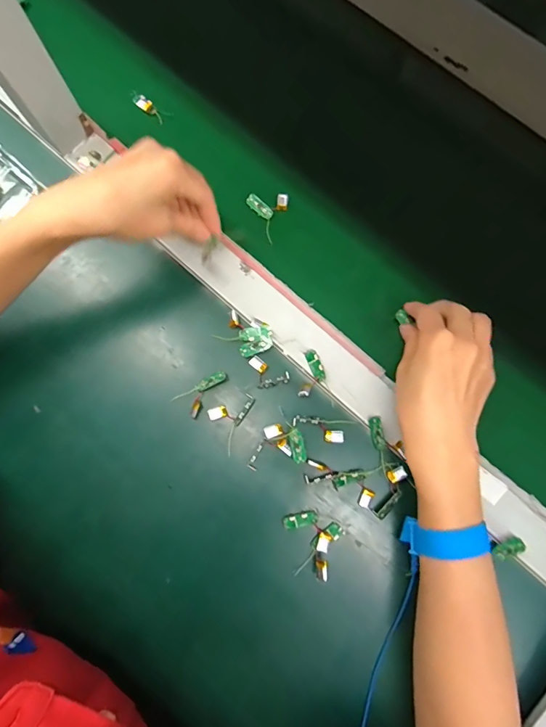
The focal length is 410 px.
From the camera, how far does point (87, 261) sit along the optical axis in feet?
1.27

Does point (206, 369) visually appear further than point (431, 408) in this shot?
Yes

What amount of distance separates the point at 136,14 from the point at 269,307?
0.49 m

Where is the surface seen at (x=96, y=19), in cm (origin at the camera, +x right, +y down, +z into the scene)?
(-22.8, -44.3, 52.9)

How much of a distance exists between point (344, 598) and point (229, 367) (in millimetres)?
211

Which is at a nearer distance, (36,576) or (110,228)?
(110,228)

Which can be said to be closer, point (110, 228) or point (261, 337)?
point (110, 228)

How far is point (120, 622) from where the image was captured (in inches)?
12.65

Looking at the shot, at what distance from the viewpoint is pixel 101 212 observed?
278mm

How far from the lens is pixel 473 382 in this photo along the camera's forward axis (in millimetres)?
302

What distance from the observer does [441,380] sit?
0.30 metres

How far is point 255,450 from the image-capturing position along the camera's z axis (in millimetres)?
349

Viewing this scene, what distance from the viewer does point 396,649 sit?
1.037ft

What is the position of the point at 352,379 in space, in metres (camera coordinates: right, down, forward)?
(0.071, 0.015, 0.365)

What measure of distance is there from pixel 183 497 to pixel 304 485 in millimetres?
103

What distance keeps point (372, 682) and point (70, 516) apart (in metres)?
0.27

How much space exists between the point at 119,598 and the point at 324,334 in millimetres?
276

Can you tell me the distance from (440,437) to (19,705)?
279 millimetres

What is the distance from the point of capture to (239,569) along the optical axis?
1.095 ft

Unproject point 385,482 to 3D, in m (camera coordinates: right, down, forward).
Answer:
(0.094, 0.100, 0.345)

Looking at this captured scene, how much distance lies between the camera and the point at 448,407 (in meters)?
0.30
